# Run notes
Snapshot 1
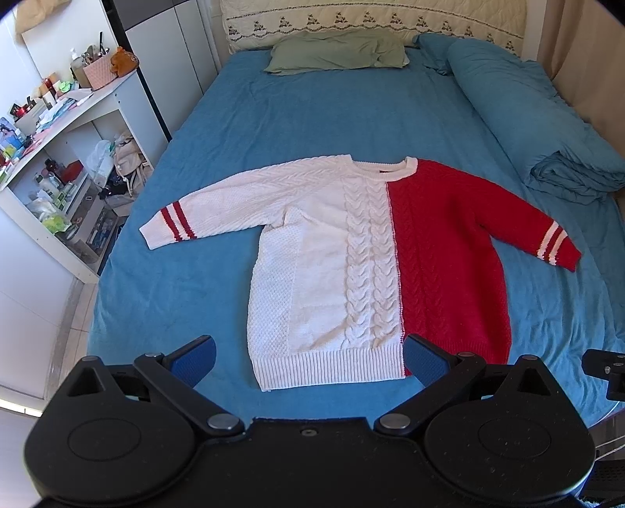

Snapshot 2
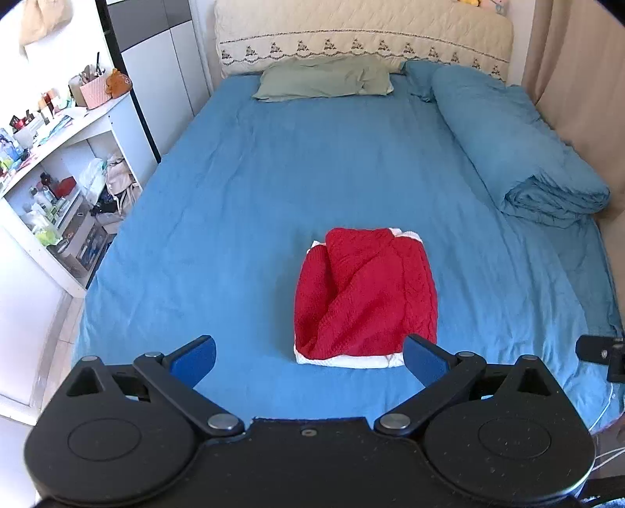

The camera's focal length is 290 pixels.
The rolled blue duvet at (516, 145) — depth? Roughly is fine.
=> 65 centimeters
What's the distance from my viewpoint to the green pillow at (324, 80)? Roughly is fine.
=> 116 centimeters
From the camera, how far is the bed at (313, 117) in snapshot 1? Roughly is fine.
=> 89 centimeters
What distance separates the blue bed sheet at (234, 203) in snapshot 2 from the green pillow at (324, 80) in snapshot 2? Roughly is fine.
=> 84 centimeters
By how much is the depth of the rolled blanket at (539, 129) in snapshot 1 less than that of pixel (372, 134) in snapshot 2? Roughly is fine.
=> 43 centimeters
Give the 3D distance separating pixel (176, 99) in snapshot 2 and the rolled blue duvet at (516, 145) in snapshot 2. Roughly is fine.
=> 164 centimeters
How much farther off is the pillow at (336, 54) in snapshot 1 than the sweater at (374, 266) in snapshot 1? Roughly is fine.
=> 47 centimeters
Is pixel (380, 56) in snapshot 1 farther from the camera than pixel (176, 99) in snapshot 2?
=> no
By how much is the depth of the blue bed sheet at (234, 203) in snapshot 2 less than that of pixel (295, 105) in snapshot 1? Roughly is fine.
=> 15 centimeters
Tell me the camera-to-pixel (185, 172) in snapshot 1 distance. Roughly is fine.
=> 80 centimeters
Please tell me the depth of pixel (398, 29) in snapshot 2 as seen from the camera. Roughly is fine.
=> 115 centimeters
